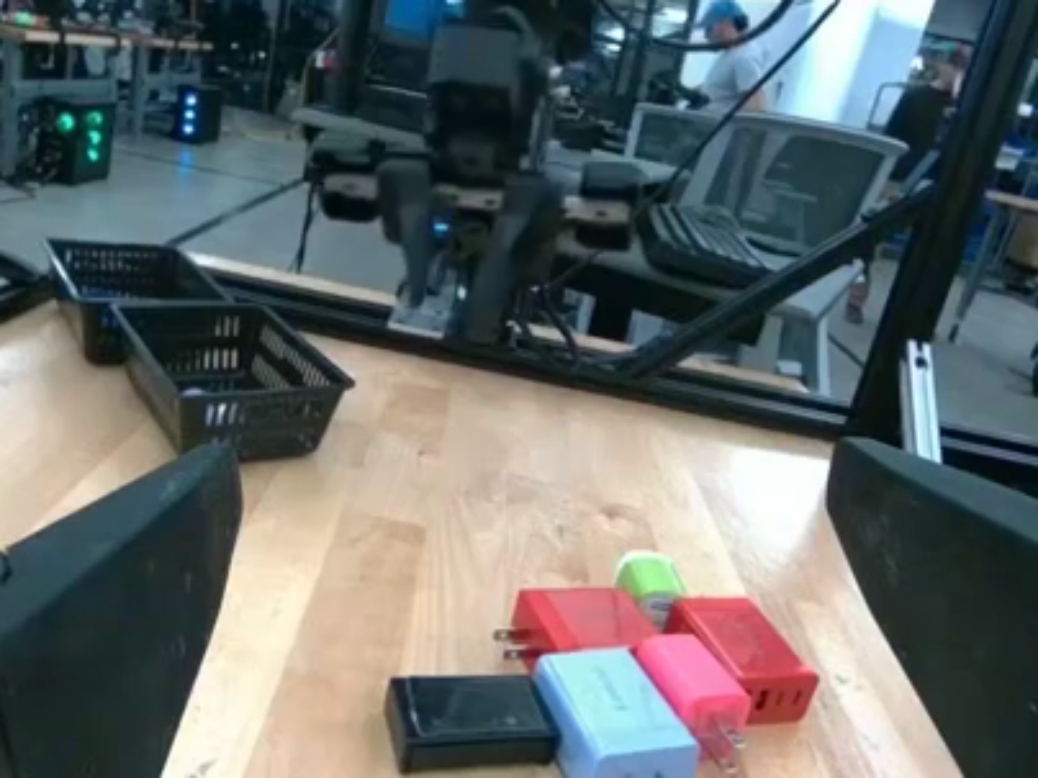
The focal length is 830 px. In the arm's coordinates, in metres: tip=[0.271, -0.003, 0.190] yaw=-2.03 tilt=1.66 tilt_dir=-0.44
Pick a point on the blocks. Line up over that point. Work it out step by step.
Blocks: pixel (615, 671)
Spot straight below the gripper: below the image
Offset right in the image ≈ 0.092 m
Offset up in the image ≈ 0.204 m
Image right, in the arm's axes = (cos(yaw), sin(yaw)) = (cos(-2.03), sin(-2.03)) = (-0.443, -0.896)
Image up, in the arm's axes = (-sin(yaw), cos(yaw)) = (0.896, -0.443)
Move = offset right * image right + offset up * image up = 0.092 * (-0.443, -0.896) + 0.204 * (0.896, -0.443) = (0.142, -0.173) m
Target = tip + move = (0.271, -0.003) + (0.142, -0.173) = (0.413, -0.176) m
Distance to move = sqrt(0.142^2 + (-0.173)^2) = 0.224 m
Lined up already (within 0.02 m)? 0.224 >= 0.02, so no
